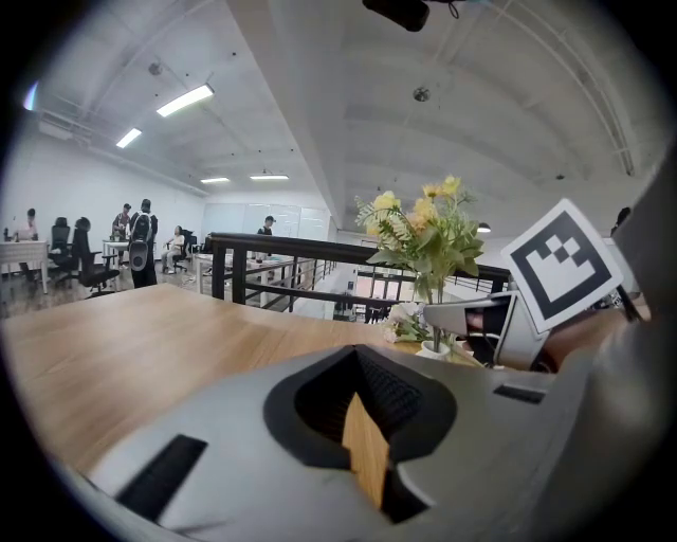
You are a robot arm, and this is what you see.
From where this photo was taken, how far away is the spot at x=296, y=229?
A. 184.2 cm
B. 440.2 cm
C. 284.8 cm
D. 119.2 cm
B
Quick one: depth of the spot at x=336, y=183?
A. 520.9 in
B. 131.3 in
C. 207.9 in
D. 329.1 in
B
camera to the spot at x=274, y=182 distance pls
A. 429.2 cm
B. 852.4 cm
A
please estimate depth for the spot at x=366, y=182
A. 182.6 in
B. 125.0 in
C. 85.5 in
A
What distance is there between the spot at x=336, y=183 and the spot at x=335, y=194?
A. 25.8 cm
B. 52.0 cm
A
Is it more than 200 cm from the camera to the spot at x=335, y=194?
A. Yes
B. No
A
